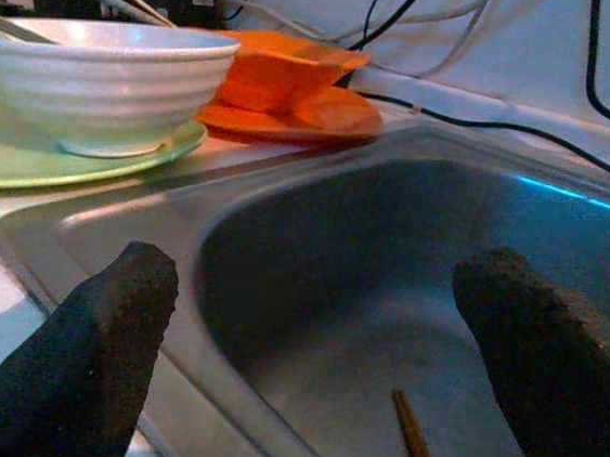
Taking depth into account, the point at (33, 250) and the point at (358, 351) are 28.9 centimeters apart.
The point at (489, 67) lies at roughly 46.1 centimeters from the camera.
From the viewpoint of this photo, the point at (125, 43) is 29.4 centimeters away.
